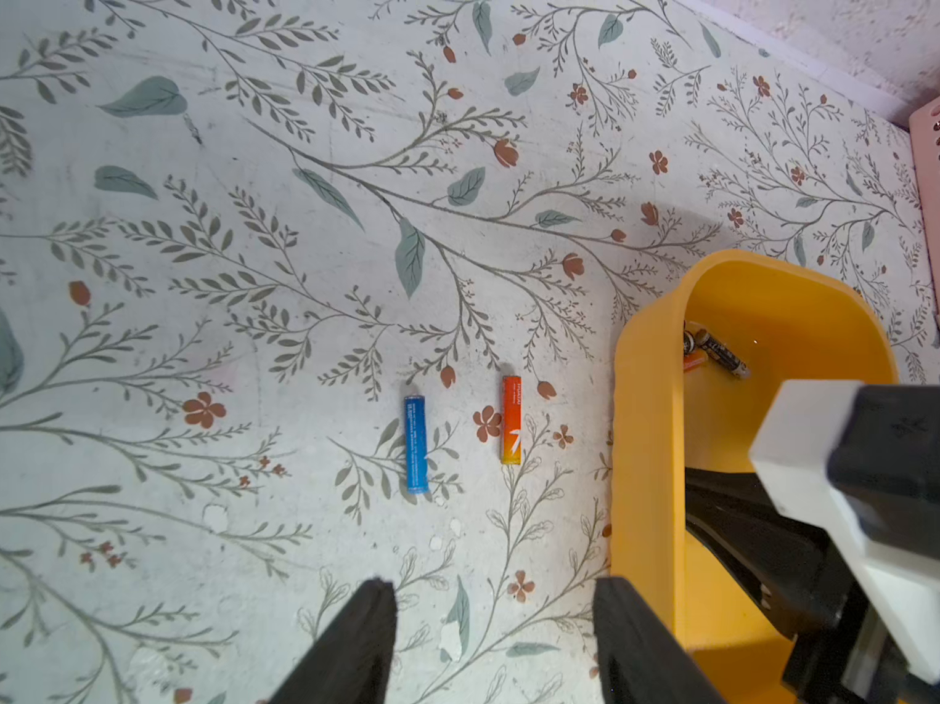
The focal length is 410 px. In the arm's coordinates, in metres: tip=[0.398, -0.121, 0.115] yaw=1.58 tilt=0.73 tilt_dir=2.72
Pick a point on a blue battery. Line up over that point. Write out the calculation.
Blue battery: at (416, 409)
Going straight down, the gripper lands at: (428, 520)
Offset right in the picture ≈ -0.008 m
Offset up in the picture ≈ 0.049 m
Picture right, in the arm's axes = (cos(yaw), sin(yaw)) = (cos(1.58), sin(1.58)) = (-0.009, 1.000)
Picture up, in the arm's axes = (-sin(yaw), cos(yaw)) = (-1.000, -0.009)
Move = offset right × picture right + offset up × picture up = -0.008 × (-0.009, 1.000) + 0.049 × (-1.000, -0.009) = (-0.049, -0.008) m
Goal = tip + move = (0.398, -0.121) + (-0.049, -0.008) = (0.349, -0.129) m
Length of the move = √((-0.049)² + (-0.008)²) = 0.050 m
Already lined up (within 0.02 m)? 0.050 ≥ 0.02, so no
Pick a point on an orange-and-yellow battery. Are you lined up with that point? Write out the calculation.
Orange-and-yellow battery: at (511, 393)
Going straight down, the gripper lands at: (428, 520)
Offset right in the picture ≈ 0.040 m
Offset up in the picture ≈ 0.058 m
Picture right, in the arm's axes = (cos(yaw), sin(yaw)) = (cos(1.58), sin(1.58)) = (-0.009, 1.000)
Picture up, in the arm's axes = (-sin(yaw), cos(yaw)) = (-1.000, -0.009)
Move = offset right × picture right + offset up × picture up = 0.040 × (-0.009, 1.000) + 0.058 × (-1.000, -0.009) = (-0.058, 0.039) m
Goal = tip + move = (0.398, -0.121) + (-0.058, 0.039) = (0.340, -0.082) m
Length of the move = √((-0.058)² + 0.039²) = 0.070 m
Lined up (within 0.02 m)? 0.070 ≥ 0.02, so no
